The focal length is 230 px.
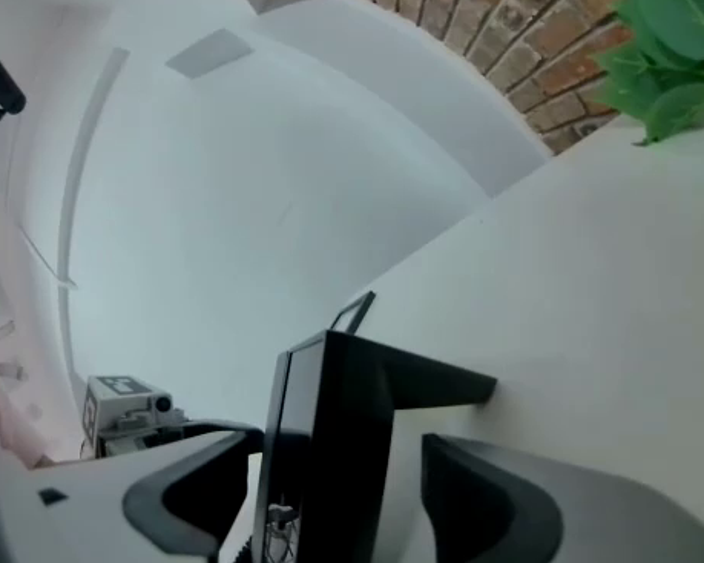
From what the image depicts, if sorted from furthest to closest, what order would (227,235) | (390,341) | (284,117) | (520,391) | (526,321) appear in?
(227,235) → (284,117) → (390,341) → (526,321) → (520,391)

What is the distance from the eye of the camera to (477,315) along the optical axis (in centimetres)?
18.9

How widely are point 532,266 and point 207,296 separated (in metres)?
0.927

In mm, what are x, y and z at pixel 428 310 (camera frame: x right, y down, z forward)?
(90, 33, 264)

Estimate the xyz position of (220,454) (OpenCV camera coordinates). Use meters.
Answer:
(-0.048, 0.063, 0.062)

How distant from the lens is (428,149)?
0.584 meters

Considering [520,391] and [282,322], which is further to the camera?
[282,322]

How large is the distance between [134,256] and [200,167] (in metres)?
0.501

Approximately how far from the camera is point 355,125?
2.010 ft

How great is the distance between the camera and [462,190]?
1.974ft

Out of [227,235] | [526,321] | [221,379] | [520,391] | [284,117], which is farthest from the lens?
[221,379]

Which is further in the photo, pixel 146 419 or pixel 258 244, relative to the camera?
pixel 258 244

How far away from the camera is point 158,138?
2.074 ft

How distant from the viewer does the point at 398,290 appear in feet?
1.265

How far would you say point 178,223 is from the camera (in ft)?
2.343

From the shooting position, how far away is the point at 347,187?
2.172 feet

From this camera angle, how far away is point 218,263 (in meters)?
0.746

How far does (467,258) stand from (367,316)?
0.697 ft

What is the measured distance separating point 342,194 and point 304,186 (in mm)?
117

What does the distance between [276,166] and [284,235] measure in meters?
0.213

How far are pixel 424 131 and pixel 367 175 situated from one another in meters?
0.201

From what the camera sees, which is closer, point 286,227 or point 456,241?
point 456,241

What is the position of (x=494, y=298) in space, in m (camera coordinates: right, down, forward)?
(0.122, 0.011, 0.184)
